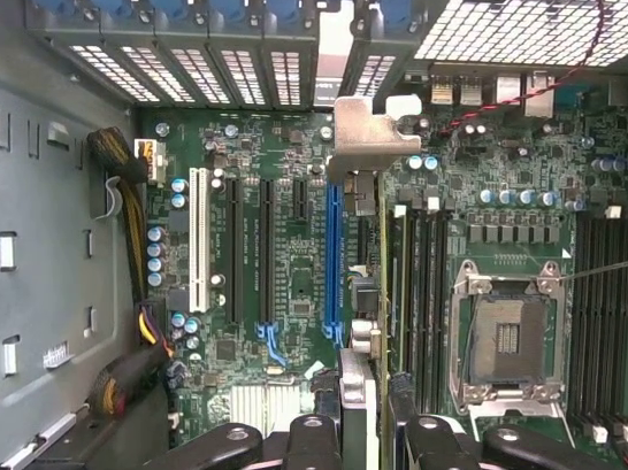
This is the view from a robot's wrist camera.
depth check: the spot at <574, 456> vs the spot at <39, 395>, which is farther spot at <39, 395>
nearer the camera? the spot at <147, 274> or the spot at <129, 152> spot at <129, 152>
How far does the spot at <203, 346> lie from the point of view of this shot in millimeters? 284
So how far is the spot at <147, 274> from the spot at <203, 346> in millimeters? 56
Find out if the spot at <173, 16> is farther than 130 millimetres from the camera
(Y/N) Y
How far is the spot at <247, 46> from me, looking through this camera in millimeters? 185
